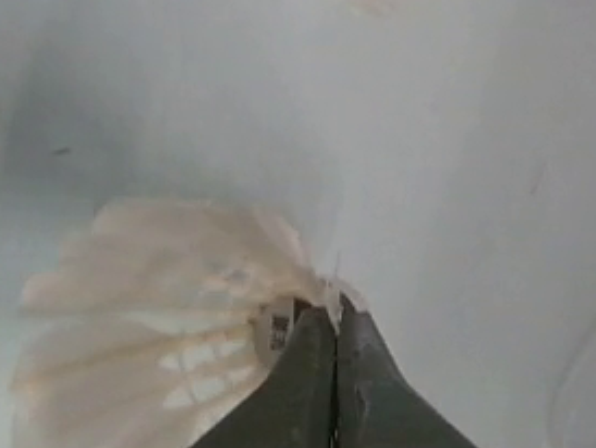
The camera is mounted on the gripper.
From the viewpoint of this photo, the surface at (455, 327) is 26 centimeters away.
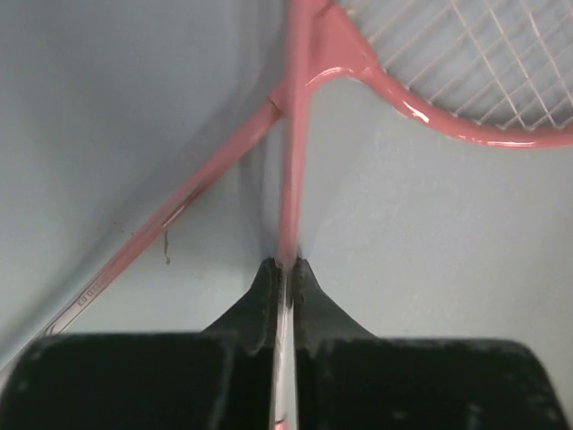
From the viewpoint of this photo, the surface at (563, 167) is 14 centimeters away.
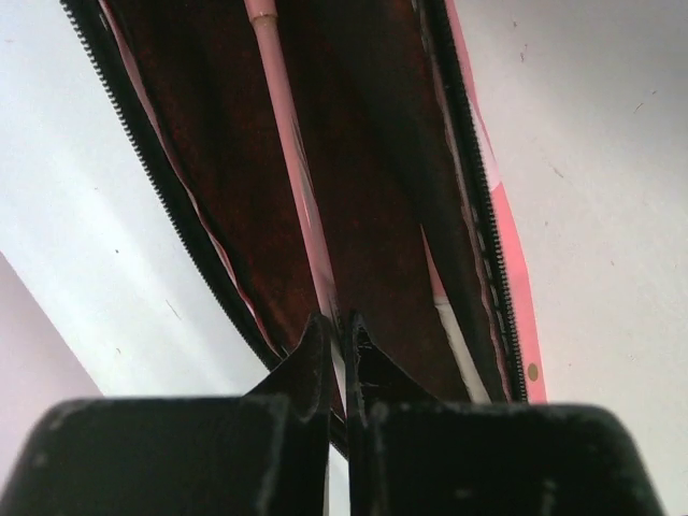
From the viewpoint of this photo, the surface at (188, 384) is 47 centimeters away.
